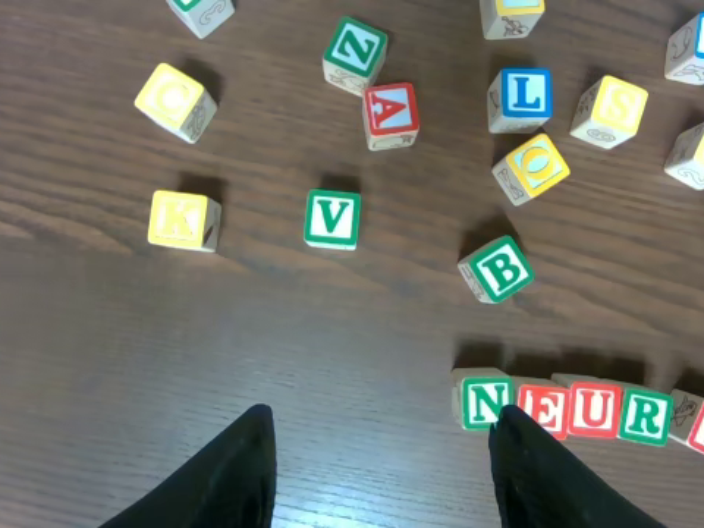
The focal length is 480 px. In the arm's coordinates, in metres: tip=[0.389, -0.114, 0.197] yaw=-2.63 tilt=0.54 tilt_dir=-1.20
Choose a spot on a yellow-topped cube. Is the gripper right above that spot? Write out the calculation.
Yellow-topped cube: pixel (173, 100)
Going straight down, the gripper lands at: (350, 343)
Offset right in the image ~ -0.103 m
Offset up in the image ~ 0.138 m
Image right, in the arm's axes = (cos(yaw), sin(yaw)) = (cos(-2.63), sin(-2.63)) = (-0.872, -0.490)
Image up, in the arm's axes = (-sin(yaw), cos(yaw)) = (0.490, -0.872)
Move = offset right * image right + offset up * image up = -0.103 * (-0.872, -0.490) + 0.138 * (0.490, -0.872) = (0.157, -0.070) m
Target = tip + move = (0.389, -0.114) + (0.157, -0.070) = (0.546, -0.184) m
Length of the move = sqrt(0.157**2 + (-0.070)**2) = 0.172 m
Lined up (within 0.02 m)? 0.172 >= 0.02, so no
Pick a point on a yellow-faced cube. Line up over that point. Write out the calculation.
Yellow-faced cube: pixel (606, 122)
Going straight down, the gripper lands at: (350, 343)
Offset right in the image ~ 0.150 m
Offset up in the image ~ 0.134 m
Image right, in the arm's axes = (cos(yaw), sin(yaw)) = (cos(-2.63), sin(-2.63)) = (-0.872, -0.490)
Image up, in the arm's axes = (-sin(yaw), cos(yaw)) = (0.490, -0.872)
Move = offset right * image right + offset up * image up = 0.150 * (-0.872, -0.490) + 0.134 * (0.490, -0.872) = (-0.065, -0.190) m
Target = tip + move = (0.389, -0.114) + (-0.065, -0.190) = (0.324, -0.304) m
Length of the move = sqrt((-0.065)**2 + (-0.190)**2) = 0.201 m
Lined up already (within 0.02 m)? 0.201 >= 0.02, so no
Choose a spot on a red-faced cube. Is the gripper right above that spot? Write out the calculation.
Red-faced cube: pixel (392, 112)
Going straight down, the gripper lands at: (350, 343)
Offset right in the image ~ 0.021 m
Offset up in the image ~ 0.135 m
Image right, in the arm's axes = (cos(yaw), sin(yaw)) = (cos(-2.63), sin(-2.63)) = (-0.872, -0.490)
Image up, in the arm's axes = (-sin(yaw), cos(yaw)) = (0.490, -0.872)
Move = offset right * image right + offset up * image up = 0.021 * (-0.872, -0.490) + 0.135 * (0.490, -0.872) = (0.048, -0.128) m
Target = tip + move = (0.389, -0.114) + (0.048, -0.128) = (0.437, -0.242) m
Length of the move = sqrt(0.048**2 + (-0.128)**2) = 0.137 m
Lined up (within 0.02 m)? 0.137 >= 0.02, so no
